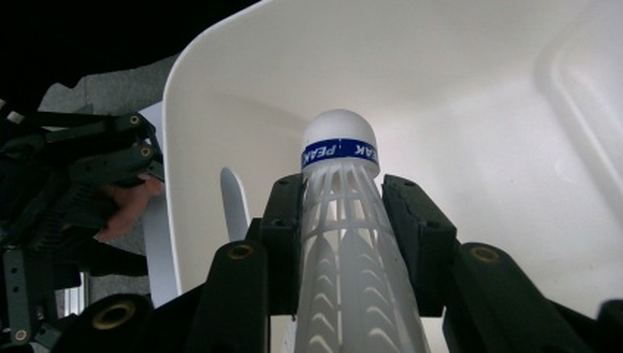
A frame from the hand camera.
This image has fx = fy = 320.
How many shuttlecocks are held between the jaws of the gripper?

One shuttlecock is held between the jaws of the gripper.

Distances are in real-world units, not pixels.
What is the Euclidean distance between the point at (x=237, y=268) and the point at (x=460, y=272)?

1.7 inches

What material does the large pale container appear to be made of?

The container appears to be made of smooth, rigid plastic.

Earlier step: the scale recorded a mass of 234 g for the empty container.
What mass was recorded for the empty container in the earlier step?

The recorded mass of the empty container was 234 g.

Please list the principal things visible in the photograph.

The principal things visible are a shuttlecock, the dark jaws of a gripper, a pale container, another dark mechanical device at the left, and part of a person's hand.

